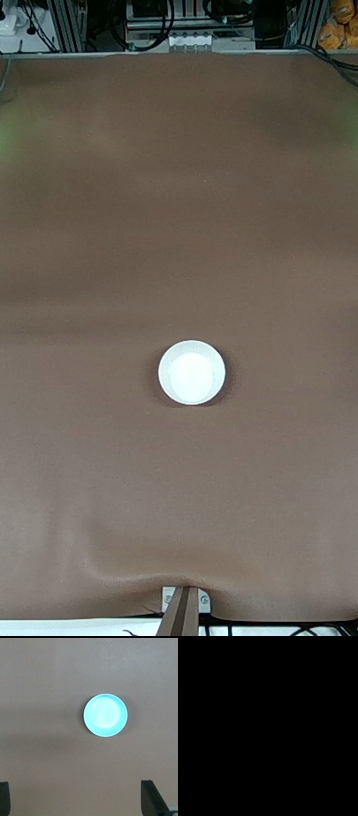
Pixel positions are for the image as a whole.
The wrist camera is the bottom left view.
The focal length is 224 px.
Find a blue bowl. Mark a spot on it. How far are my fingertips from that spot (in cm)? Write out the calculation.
Where the fingertips would meet: at (75, 784), depth ≈ 16.4 cm
Blue bowl: at (105, 715), depth ≈ 65.4 cm
Forward = object depth - fingertip depth = 65.4 - 16.4 = 49.0 cm
Right of the fingertips ≈ 5.6 cm
Down from the fingertips ≈ -2.3 cm
Distance = √(forward² + right² + down²) = √(49.0² + 5.6² + (-2.3)²) = 49.4 cm
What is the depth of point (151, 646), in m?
0.64
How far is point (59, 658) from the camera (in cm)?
64.0
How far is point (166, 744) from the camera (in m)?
0.67
